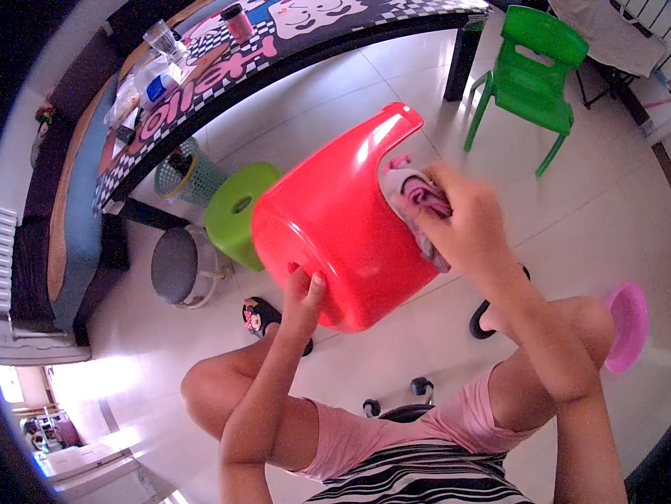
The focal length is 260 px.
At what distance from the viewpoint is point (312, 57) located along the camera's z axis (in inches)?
17.43

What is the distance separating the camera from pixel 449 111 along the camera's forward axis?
0.742 m

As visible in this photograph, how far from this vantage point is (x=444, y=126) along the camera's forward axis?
2.481 feet

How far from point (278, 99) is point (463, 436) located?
1.175 meters

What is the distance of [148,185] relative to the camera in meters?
0.714

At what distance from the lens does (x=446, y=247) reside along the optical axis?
21.2 centimetres

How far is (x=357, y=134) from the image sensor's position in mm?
301

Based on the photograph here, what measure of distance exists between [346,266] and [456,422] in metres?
0.358

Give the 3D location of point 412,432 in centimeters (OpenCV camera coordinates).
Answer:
(13.3, 34.5, 38.7)

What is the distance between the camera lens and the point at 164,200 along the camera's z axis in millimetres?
719

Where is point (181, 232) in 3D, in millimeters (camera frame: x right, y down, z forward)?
(-507, -65, 734)

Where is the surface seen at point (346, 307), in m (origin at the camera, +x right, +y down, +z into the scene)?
(0.012, 0.066, 0.302)

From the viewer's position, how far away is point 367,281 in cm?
29.6

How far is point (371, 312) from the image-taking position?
309 millimetres
